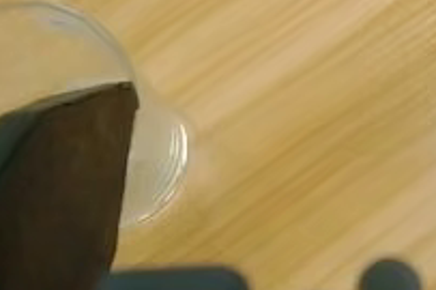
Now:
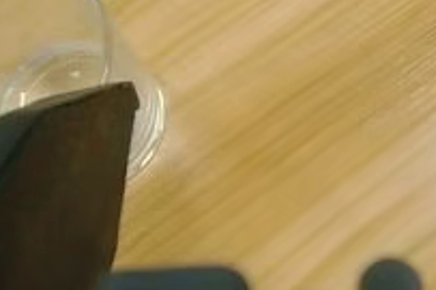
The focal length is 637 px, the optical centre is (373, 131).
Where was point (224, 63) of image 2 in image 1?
[247, 97]
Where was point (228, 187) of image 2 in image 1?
[250, 224]
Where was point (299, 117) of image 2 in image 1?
[321, 153]
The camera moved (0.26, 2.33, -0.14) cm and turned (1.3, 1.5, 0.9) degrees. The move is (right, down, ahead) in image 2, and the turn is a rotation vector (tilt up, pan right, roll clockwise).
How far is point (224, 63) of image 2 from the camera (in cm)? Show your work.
Same point in image 1: (247, 97)
Lens distortion: small
Without the rotation = (247, 97) rotated by (-1.3, -1.5, -0.9) degrees = (229, 113)
Shift in y = 113 - 63 = 50 px
Pixels from centre = 113 - 131 = -18 px
Depth = (focal length * move down - pixels from centre * move ahead) / shift = (637 * 2.33 - (-18) * (-0.14)) / 50 = (1484.21 - 2.52) / 50 = 1481.69 / 50 = 29.6 cm
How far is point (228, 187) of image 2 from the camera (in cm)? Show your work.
Same point in image 1: (250, 224)
Lens distortion: small
Without the rotation = (250, 224) rotated by (-1.3, -1.5, -0.9) degrees = (234, 241)
Shift in y = 241 - 187 = 54 px
Pixels from centre = 241 - 131 = 110 px
Depth = (focal length * move down - pixels from centre * move ahead) / shift = (637 * 2.33 - 110 * (-0.14)) / 54 = (1484.21 - (-15.4)) / 54 = 1499.61 / 54 = 27.8 cm
